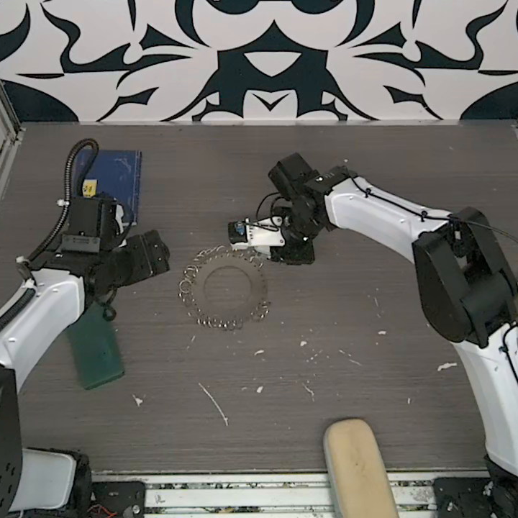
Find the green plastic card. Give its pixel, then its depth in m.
(94, 339), 0.901 m
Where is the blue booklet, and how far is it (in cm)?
(116, 170), 112.7 cm
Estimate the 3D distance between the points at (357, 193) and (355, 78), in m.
0.519
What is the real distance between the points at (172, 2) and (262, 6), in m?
0.173
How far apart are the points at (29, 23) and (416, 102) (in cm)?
83.9
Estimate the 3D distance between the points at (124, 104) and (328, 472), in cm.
83.6
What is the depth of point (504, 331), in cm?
61.3
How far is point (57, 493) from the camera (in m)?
0.620
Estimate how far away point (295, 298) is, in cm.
96.5
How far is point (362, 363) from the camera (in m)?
0.892
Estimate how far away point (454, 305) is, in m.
0.582
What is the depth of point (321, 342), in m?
0.911
